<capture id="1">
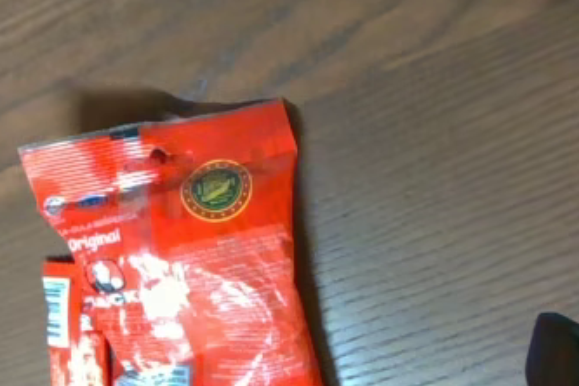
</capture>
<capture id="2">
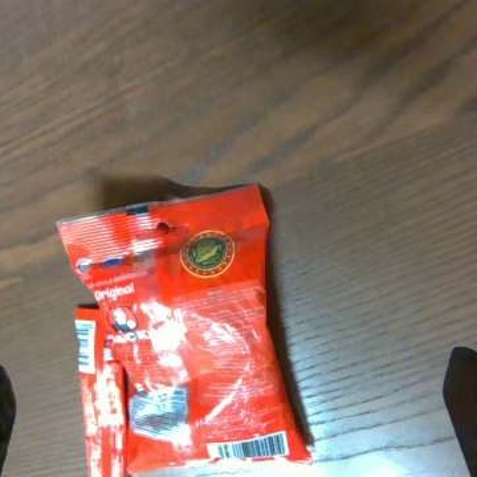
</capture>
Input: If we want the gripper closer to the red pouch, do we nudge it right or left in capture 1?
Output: left
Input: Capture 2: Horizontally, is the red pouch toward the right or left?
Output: left
